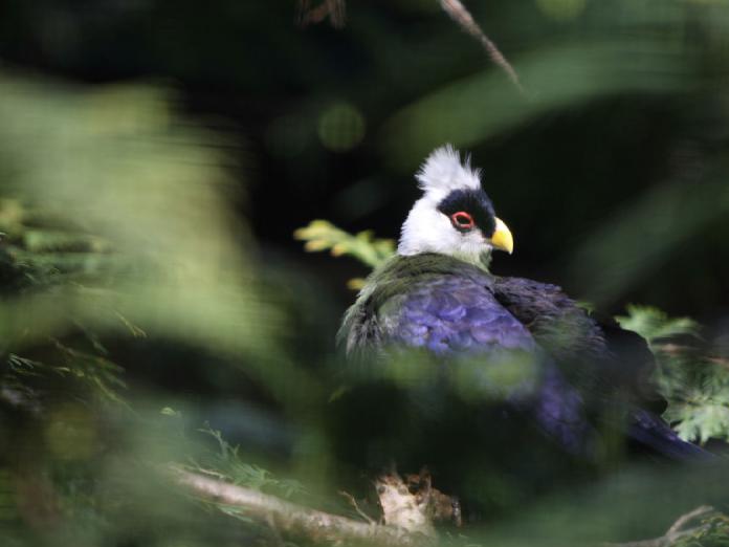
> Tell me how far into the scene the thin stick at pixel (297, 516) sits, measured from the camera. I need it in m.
That's 0.752 m.
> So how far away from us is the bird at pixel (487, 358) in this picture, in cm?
I'd estimate 84.5 cm.
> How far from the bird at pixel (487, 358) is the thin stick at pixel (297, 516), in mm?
Somewhere around 168 mm.
